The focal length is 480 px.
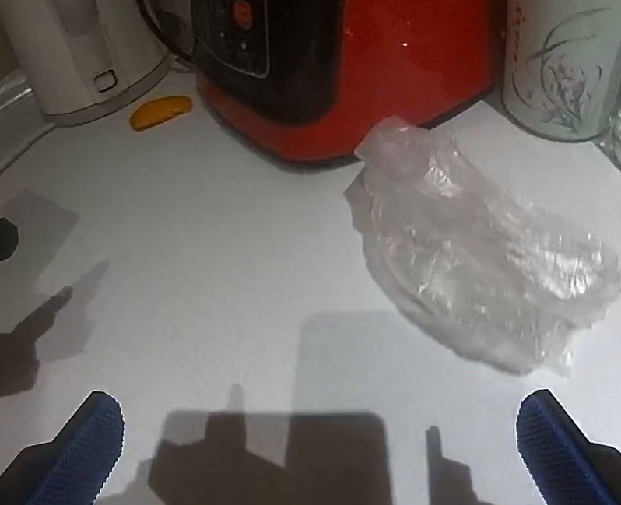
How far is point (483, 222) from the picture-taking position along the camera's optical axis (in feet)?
0.619

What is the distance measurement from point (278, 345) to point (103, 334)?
0.327 feet

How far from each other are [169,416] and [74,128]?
31.6 centimetres

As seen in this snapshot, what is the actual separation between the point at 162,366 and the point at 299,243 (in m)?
0.098

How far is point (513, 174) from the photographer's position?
27.2cm

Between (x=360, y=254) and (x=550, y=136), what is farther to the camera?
(x=550, y=136)

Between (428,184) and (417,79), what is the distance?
99 millimetres

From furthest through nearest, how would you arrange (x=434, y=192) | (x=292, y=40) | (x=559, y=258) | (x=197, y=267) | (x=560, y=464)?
(x=197, y=267) → (x=292, y=40) → (x=434, y=192) → (x=559, y=258) → (x=560, y=464)

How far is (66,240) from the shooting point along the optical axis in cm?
29.7

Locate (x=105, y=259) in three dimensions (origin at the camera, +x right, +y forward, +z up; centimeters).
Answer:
(-12.7, 27.9, -0.4)

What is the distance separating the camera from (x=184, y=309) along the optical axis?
0.803 ft

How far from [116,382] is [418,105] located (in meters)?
0.237

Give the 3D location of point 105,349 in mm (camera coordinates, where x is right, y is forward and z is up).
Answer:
(-109, 235, -51)

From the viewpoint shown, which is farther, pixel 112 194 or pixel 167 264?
pixel 112 194

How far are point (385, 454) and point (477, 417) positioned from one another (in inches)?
1.64

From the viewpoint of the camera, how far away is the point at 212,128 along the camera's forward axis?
35.2cm

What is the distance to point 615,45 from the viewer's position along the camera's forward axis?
8.76 inches

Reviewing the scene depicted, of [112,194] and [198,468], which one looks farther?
[112,194]

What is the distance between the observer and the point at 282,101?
26.4 centimetres

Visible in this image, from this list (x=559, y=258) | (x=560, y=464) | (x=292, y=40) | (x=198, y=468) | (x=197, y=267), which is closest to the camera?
(x=560, y=464)

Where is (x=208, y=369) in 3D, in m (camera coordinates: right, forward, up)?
(-0.048, 0.220, -0.055)

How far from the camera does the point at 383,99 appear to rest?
270mm

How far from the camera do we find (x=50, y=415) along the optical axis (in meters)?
0.212
